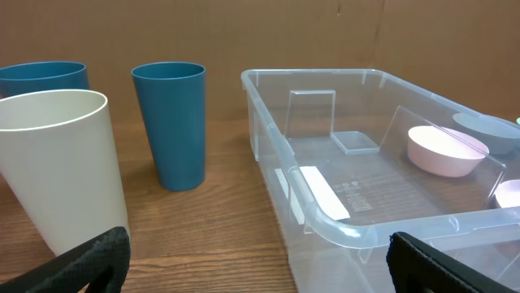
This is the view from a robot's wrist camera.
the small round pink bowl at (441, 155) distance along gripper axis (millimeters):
258
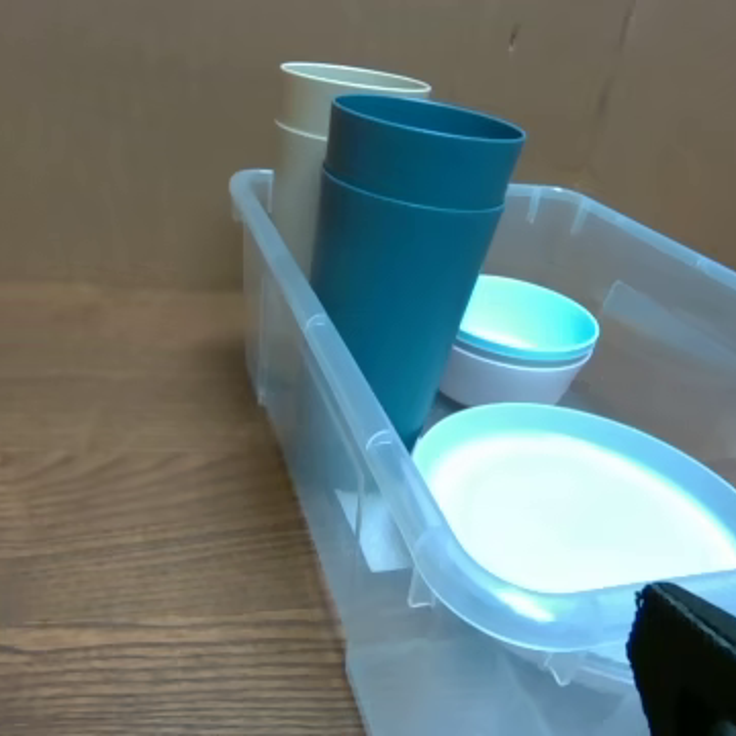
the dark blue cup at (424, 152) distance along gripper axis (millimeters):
212
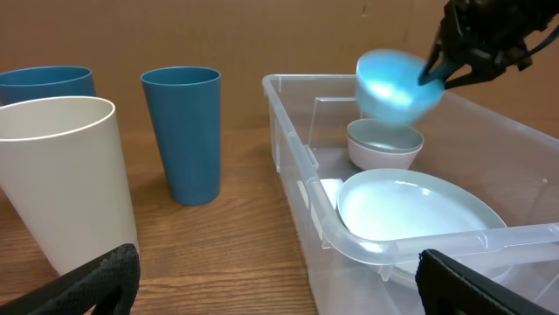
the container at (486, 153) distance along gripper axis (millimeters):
251
